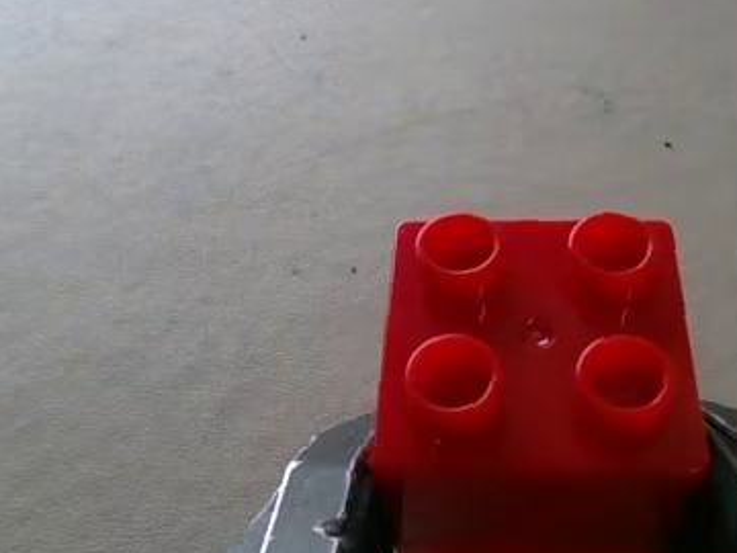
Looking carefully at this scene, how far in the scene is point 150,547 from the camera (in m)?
0.103

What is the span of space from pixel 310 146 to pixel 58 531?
8.0cm

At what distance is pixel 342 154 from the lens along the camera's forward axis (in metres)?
0.153

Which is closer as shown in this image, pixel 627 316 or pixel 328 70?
pixel 627 316

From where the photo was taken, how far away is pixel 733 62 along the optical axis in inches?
6.12

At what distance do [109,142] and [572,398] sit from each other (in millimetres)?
118

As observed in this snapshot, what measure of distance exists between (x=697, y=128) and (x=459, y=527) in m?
0.097

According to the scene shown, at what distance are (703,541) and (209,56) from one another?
5.66 inches

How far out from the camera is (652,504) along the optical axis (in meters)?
0.075

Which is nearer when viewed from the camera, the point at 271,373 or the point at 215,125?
the point at 271,373

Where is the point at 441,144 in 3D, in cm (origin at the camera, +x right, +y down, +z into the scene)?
(1.3, -2.4, 15.1)

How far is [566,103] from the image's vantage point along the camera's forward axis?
0.154 meters

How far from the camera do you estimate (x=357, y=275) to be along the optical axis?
132 millimetres

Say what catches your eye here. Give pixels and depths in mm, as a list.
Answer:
- red cube (535, 398): 76 mm

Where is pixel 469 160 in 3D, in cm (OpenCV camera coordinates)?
(1.8, -2.1, 14.7)

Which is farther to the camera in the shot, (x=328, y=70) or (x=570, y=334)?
(x=328, y=70)

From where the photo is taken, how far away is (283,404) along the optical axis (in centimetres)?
11.6

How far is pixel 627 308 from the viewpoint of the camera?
82 millimetres
